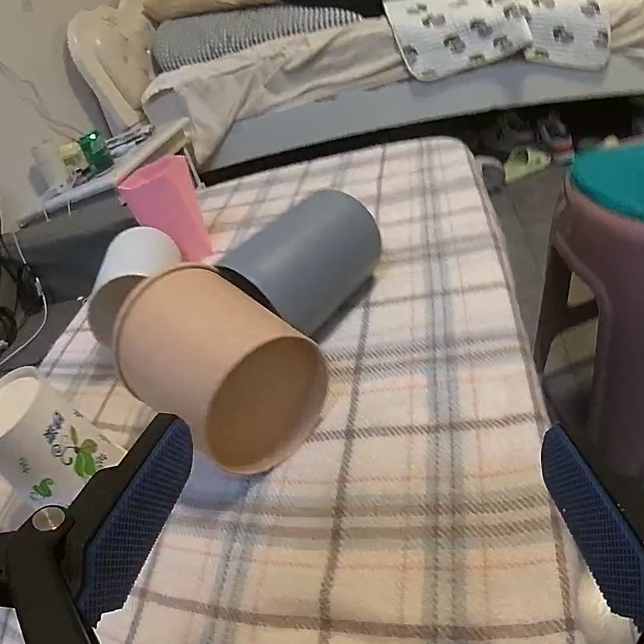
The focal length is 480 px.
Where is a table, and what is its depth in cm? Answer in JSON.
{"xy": [370, 606], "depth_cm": 15.5}
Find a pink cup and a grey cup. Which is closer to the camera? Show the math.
Pink cup: pixel (164, 203), depth ≈ 38.2 cm
Grey cup: pixel (304, 261), depth ≈ 27.0 cm
Comparison: 27.0 < 38.2
Closer: grey cup
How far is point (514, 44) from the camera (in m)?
1.215
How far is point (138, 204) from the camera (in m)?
0.378
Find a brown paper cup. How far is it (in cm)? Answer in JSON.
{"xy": [222, 366], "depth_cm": 18.4}
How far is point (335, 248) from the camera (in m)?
0.285
